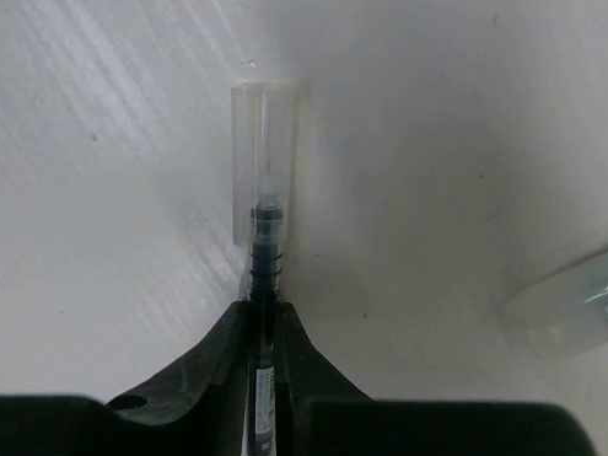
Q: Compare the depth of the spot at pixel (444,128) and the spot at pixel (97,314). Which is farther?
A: spot at pixel (97,314)
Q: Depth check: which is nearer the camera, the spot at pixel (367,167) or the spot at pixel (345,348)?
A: spot at pixel (367,167)
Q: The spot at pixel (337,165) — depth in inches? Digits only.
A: 4.9
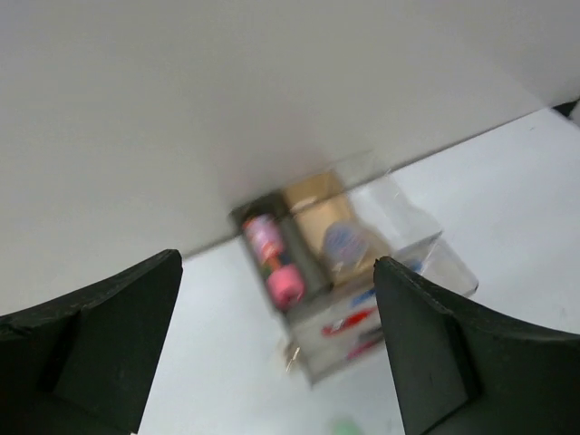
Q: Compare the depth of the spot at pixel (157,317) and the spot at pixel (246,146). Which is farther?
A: spot at pixel (246,146)
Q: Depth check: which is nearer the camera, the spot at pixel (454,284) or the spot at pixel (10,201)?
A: spot at pixel (10,201)
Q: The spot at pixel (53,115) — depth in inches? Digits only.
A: 10.9
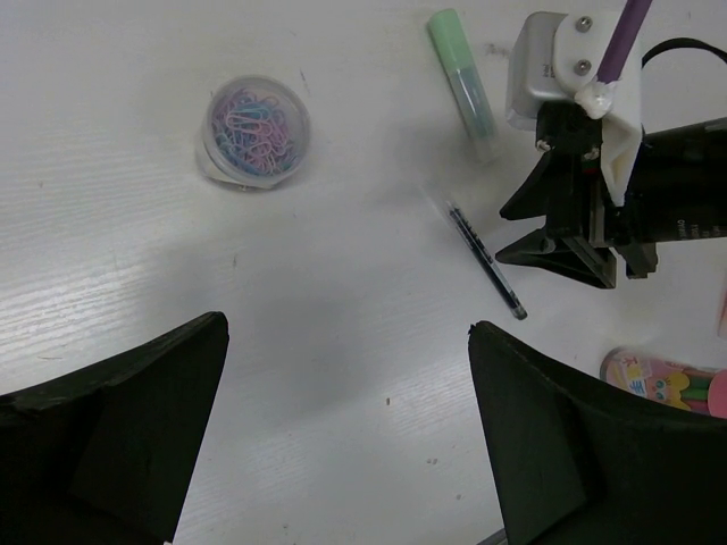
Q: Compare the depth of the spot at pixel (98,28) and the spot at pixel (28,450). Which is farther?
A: spot at pixel (98,28)
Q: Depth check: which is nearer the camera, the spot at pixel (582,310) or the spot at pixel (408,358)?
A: spot at pixel (408,358)
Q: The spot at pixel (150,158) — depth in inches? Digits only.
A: 10.7
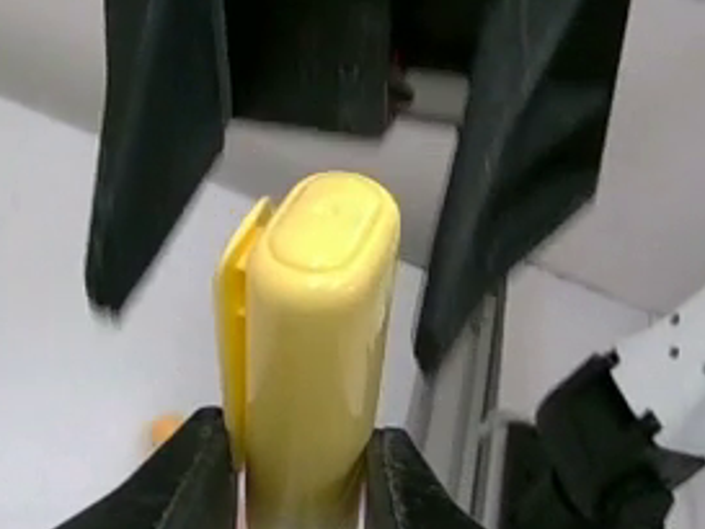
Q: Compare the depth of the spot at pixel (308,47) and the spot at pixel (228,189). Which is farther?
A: spot at pixel (228,189)
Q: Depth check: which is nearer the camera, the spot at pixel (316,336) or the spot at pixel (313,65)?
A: spot at pixel (316,336)
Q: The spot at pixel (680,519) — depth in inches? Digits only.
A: 28.2
